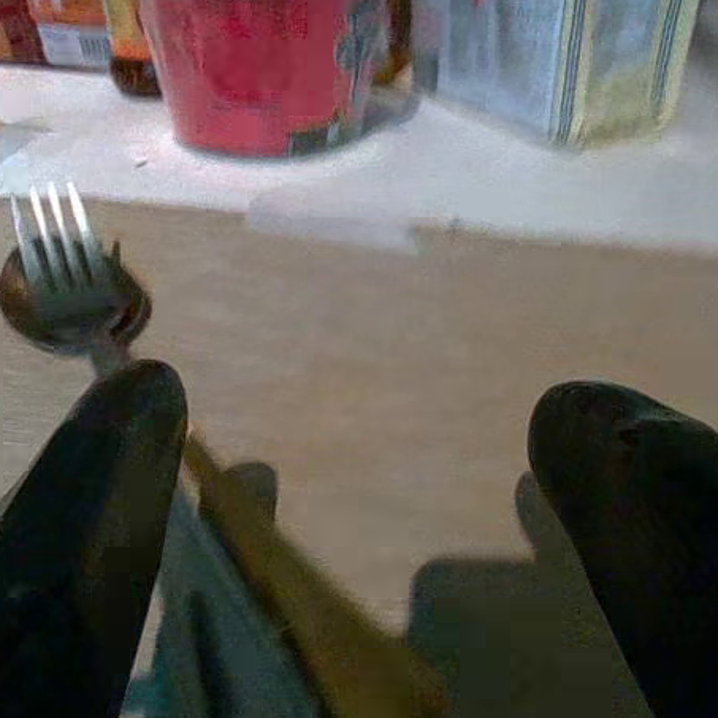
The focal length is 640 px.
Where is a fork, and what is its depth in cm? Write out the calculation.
Position in the image: (76, 298)
Opposite edges: (31, 296), (108, 263)
Apparent span = sqrt((108 - 31)^2 + (296 - 263)^2) = 84 px
Actual span ≈ 2.6 cm
Distance from the camera = focal length * actual span / apparent span = 640 * 2.6 / 84 = 19.8 cm
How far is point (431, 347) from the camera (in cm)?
18.3
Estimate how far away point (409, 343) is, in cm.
18.5
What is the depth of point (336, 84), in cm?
29.2
